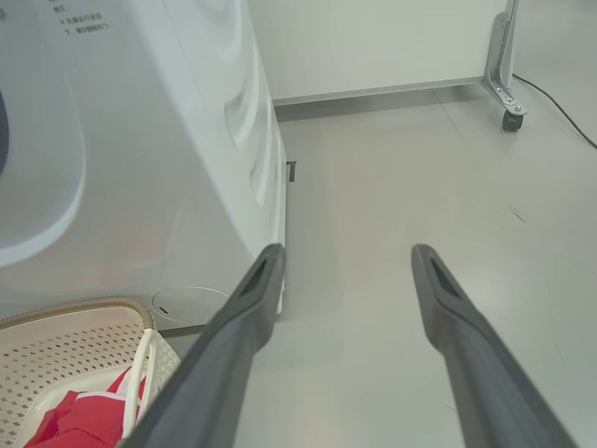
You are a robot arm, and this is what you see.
Depth-wise, of the wheeled partition at column 512, row 119 and the basket at column 14, row 356, the nearer is the basket.
Comparing the spot at pixel column 415, row 219 with the spot at pixel column 66, row 197, the nearer to the camera is the spot at pixel column 66, row 197.
Relative to the camera, the spot at pixel column 172, row 123 sits at a depth of 10.8 inches.
In camera coordinates, the spot at pixel column 85, row 82 has a depth of 9.9 inches.
